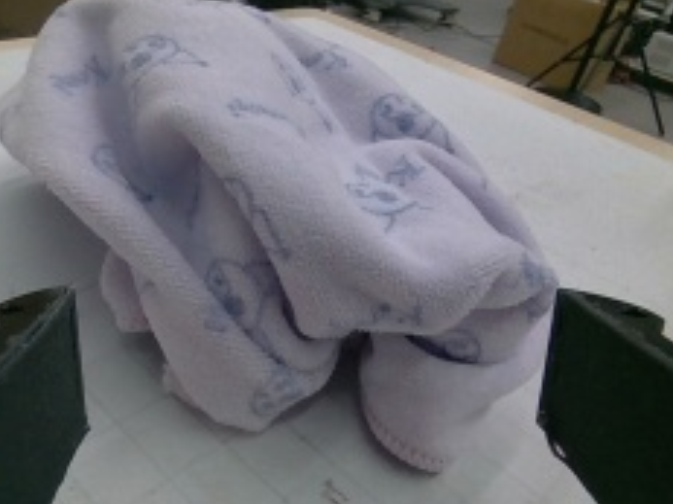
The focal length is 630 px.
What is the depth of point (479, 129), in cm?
40.7
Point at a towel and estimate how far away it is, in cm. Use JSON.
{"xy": [289, 208], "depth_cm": 14.6}
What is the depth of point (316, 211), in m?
0.15
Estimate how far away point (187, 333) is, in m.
0.16
